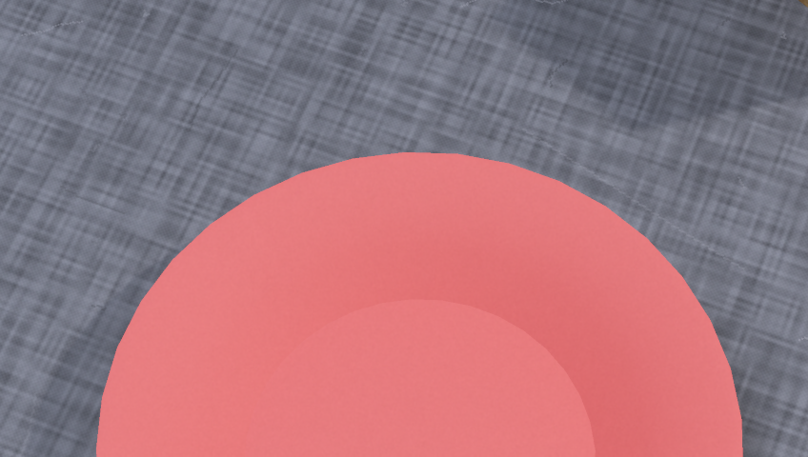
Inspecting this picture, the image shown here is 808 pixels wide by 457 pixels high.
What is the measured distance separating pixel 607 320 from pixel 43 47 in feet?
0.529

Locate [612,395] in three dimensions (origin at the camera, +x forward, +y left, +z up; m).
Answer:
(0.512, -0.048, -0.038)

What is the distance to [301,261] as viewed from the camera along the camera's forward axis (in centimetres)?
52.4

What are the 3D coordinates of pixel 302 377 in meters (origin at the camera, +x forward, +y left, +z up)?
(0.519, 0.024, -0.035)

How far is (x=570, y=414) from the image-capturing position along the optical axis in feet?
1.686

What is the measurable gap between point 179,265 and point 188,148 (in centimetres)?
4.5

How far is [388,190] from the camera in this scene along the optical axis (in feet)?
1.730

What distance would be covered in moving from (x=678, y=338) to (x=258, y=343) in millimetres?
97

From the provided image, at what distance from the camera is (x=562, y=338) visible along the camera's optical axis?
1.706 ft

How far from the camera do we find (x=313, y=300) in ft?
1.720

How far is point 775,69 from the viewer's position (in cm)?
56.0

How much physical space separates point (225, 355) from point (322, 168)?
0.050 meters

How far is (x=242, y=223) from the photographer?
0.522 m

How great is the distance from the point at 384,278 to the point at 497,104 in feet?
0.192

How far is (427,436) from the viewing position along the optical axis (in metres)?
0.512

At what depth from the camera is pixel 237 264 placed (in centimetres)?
52.0

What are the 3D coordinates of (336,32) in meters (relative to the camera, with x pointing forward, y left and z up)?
(0.566, 0.017, 0.050)
